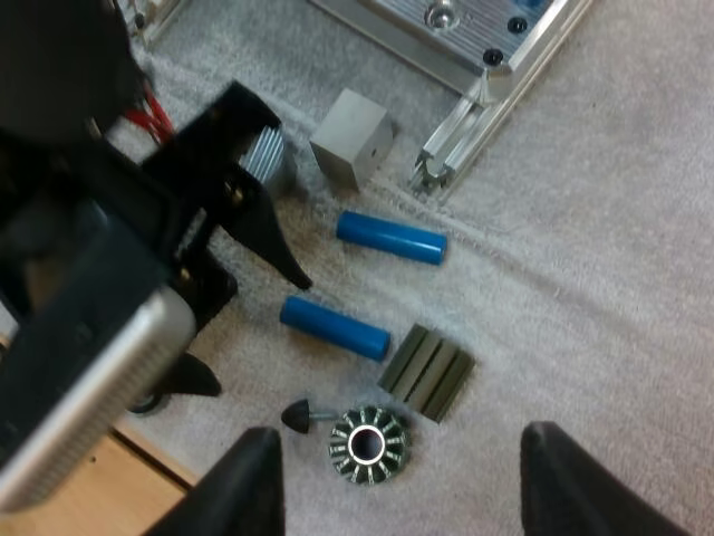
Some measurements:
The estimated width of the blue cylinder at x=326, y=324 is 1.6 cm.
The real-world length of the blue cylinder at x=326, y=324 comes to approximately 6.6 cm.
